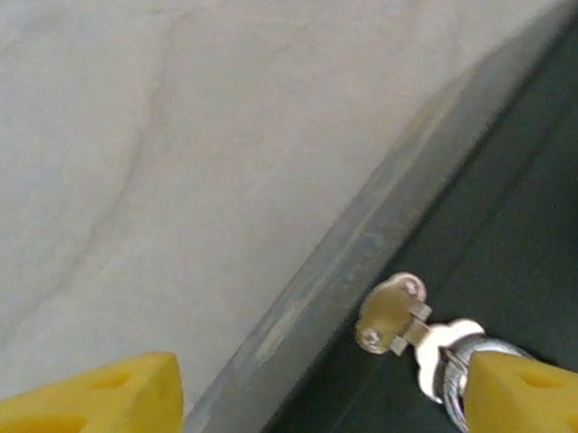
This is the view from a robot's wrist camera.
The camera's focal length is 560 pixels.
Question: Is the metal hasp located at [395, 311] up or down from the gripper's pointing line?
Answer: down

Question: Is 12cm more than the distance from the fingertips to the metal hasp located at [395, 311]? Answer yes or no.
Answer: yes

